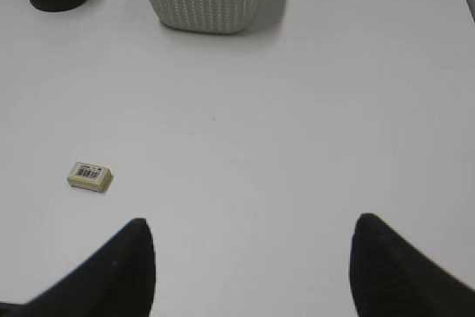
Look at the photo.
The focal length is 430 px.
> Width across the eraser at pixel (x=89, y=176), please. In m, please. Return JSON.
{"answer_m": 0.024}
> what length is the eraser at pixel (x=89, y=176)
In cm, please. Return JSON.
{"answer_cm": 3.7}
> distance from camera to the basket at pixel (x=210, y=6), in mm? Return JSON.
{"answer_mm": 498}
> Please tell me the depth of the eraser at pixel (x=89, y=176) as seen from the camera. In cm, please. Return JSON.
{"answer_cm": 39.0}
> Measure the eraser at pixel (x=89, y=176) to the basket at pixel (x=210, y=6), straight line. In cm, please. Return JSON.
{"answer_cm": 24.1}
